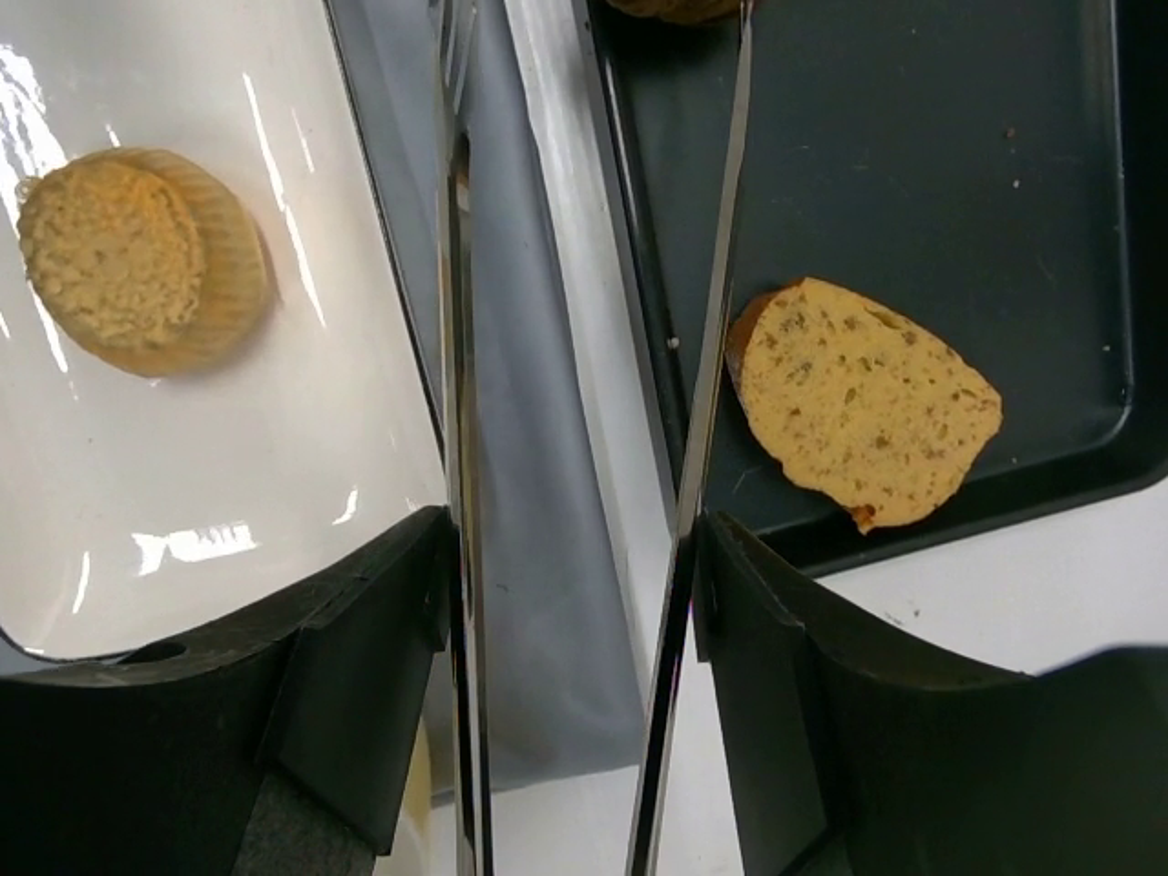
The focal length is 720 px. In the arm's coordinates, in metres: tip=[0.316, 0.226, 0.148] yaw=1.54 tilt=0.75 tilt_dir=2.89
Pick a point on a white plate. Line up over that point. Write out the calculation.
White plate: at (168, 502)
Where the gripper would land: (520, 437)
Gap right in the picture ~ -0.122 m
Gap up in the picture ~ -0.018 m
Picture right, in the arm's axes = (cos(yaw), sin(yaw)) = (cos(1.54), sin(1.54)) = (0.031, 1.000)
Picture up, in the arm's axes = (-sin(yaw), cos(yaw)) = (-1.000, 0.031)
Move = gap right * picture right + gap up * picture up = -0.122 * (0.031, 1.000) + (-0.018) * (-1.000, 0.031) = (0.014, -0.123) m
New position = tip + move = (0.316, 0.226) + (0.014, -0.123) = (0.330, 0.103) m
Distance to move = sqrt(0.014**2 + (-0.123)**2) = 0.124 m
Lined up before the move (within 0.02 m)? 0.124 >= 0.02, so no
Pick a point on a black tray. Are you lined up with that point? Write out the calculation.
Black tray: at (955, 159)
Where the gripper would land: (520, 437)
Gap right in the picture ~ 0.180 m
Gap up in the picture ~ 0.111 m
Picture right, in the arm's axes = (cos(yaw), sin(yaw)) = (cos(1.54), sin(1.54)) = (0.031, 1.000)
Picture up, in the arm's axes = (-sin(yaw), cos(yaw)) = (-1.000, 0.031)
Move = gap right * picture right + gap up * picture up = 0.180 * (0.031, 1.000) + 0.111 * (-1.000, 0.031) = (-0.105, 0.183) m
New position = tip + move = (0.316, 0.226) + (-0.105, 0.183) = (0.211, 0.409) m
Distance to move = sqrt((-0.105)**2 + 0.183**2) = 0.211 m
Lined up (within 0.02 m)? 0.211 >= 0.02, so no
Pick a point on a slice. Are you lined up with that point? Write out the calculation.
Slice: at (873, 415)
Where the gripper would land: (520, 437)
Gap right in the picture ~ 0.136 m
Gap up in the picture ~ 0.008 m
Picture right, in the arm's axes = (cos(yaw), sin(yaw)) = (cos(1.54), sin(1.54)) = (0.031, 1.000)
Picture up, in the arm's axes = (-sin(yaw), cos(yaw)) = (-1.000, 0.031)
Move = gap right * picture right + gap up * picture up = 0.136 * (0.031, 1.000) + 0.008 * (-1.000, 0.031) = (-0.004, 0.136) m
New position = tip + move = (0.316, 0.226) + (-0.004, 0.136) = (0.312, 0.362) m
Distance to move = sqrt((-0.004)**2 + 0.136**2) = 0.136 m
Lined up (within 0.02 m)? 0.136 >= 0.02, so no
